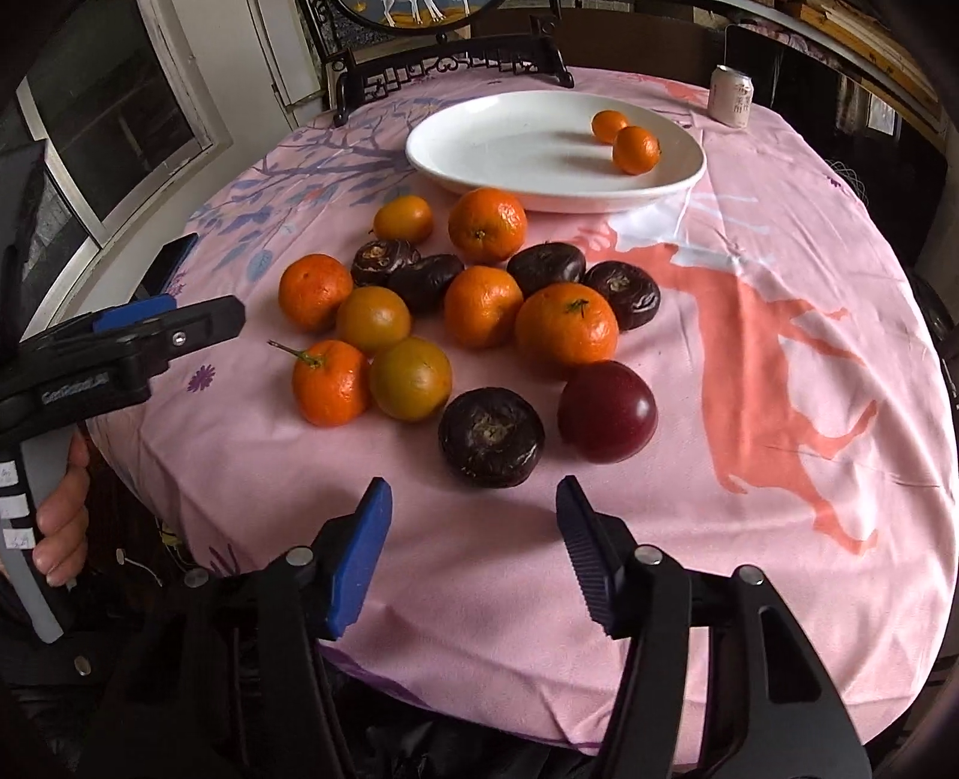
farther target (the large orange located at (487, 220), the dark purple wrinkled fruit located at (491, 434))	The large orange.
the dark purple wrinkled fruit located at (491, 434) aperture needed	4.1 centimetres.
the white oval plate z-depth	28.5 centimetres.
